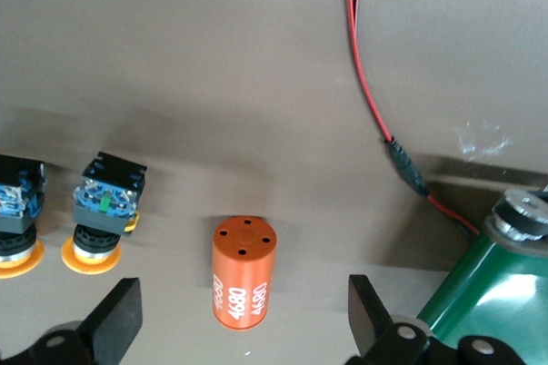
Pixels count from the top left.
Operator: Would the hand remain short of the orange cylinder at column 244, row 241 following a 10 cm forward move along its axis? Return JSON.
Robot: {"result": false}
